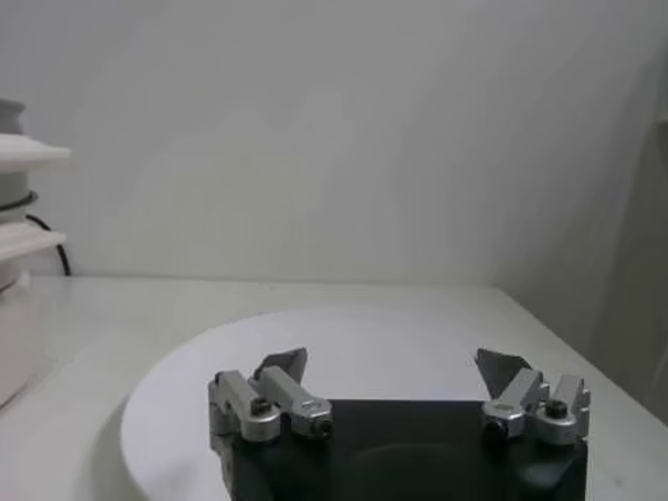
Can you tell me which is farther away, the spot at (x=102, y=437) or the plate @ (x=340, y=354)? the plate @ (x=340, y=354)
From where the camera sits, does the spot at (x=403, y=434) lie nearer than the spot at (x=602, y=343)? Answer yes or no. yes
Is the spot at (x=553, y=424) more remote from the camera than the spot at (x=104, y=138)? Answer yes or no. no
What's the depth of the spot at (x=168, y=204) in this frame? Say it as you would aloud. sixty-four centimetres
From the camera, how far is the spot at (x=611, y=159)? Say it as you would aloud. sixty-three centimetres
